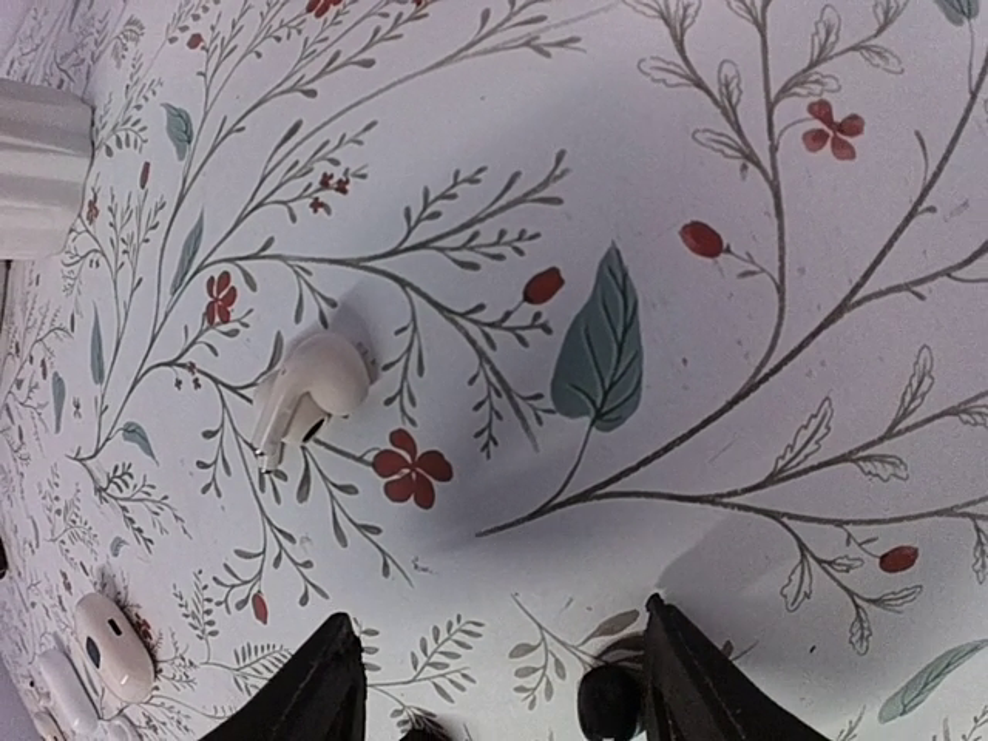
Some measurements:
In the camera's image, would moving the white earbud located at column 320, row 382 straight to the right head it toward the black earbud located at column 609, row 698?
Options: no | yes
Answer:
yes
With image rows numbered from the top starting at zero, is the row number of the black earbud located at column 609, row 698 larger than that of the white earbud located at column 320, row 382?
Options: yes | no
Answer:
yes
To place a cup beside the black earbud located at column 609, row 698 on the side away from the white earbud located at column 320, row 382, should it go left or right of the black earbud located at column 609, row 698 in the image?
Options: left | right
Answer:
right
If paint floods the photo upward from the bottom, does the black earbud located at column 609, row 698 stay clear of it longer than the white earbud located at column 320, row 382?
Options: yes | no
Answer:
no
